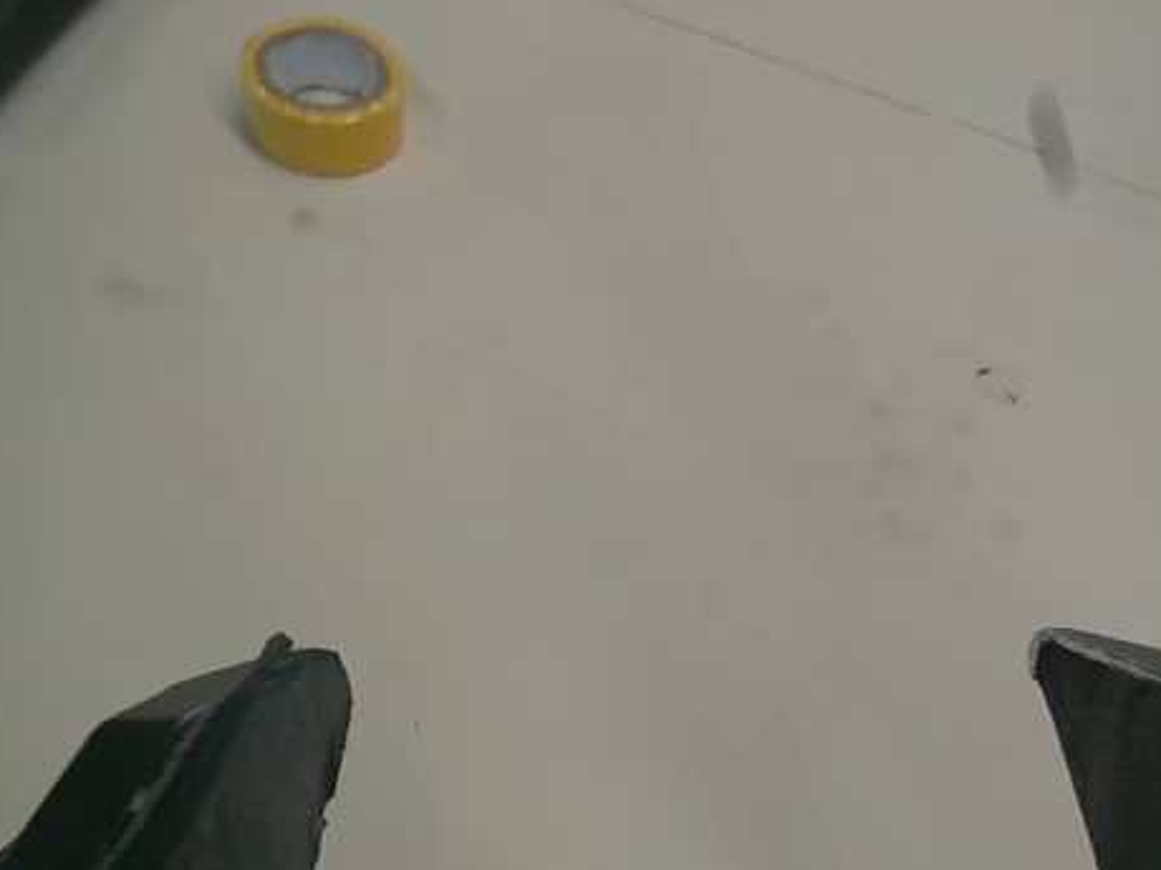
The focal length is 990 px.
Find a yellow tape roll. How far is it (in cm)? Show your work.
Location: (321, 81)
Edges: (248, 97), (405, 97)
Span in pixels = 405 - 248 = 157 px
Actual span ≈ 4.4 cm
Distance from the camera = focal length * actual span / span in pixels = 990 * 4.4 / 157 = 27.7 cm
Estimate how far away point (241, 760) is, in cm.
7.2
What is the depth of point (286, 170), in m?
0.289
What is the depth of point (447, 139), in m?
0.306
